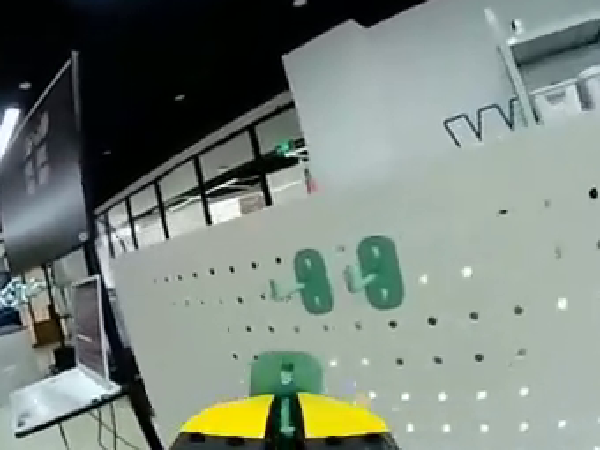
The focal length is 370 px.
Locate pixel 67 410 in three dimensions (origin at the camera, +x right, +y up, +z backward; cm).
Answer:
(-46.4, -38.1, -58.1)

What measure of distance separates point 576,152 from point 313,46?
307.2cm

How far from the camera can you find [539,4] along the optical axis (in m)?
1.901

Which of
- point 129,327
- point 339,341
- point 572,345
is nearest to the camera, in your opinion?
point 572,345

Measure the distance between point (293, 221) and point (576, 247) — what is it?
0.178 metres

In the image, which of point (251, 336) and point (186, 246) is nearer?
point (251, 336)

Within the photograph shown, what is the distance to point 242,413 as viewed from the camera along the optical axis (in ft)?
0.290

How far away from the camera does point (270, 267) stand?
271mm

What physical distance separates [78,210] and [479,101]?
2.549 meters

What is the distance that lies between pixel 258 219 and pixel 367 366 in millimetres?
130

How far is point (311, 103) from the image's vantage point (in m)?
2.913

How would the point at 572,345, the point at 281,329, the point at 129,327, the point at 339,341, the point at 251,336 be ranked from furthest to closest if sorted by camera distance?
the point at 129,327 > the point at 251,336 > the point at 281,329 > the point at 339,341 > the point at 572,345

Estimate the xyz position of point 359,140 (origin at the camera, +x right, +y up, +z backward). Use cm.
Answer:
(44.8, 63.4, -273.4)

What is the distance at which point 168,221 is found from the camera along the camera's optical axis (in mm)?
5015

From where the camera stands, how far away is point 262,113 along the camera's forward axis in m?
3.840

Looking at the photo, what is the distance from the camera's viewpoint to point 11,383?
2.856 m

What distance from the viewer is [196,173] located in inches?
177.13

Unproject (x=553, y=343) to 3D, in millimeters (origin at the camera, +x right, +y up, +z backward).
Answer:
(138, -64, -161)

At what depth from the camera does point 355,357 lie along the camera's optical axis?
238 mm

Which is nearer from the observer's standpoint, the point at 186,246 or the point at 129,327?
the point at 186,246

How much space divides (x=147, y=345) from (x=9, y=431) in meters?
3.210

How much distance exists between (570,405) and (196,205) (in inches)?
188.66

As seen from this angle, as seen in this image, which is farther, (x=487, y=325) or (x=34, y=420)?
(x=34, y=420)
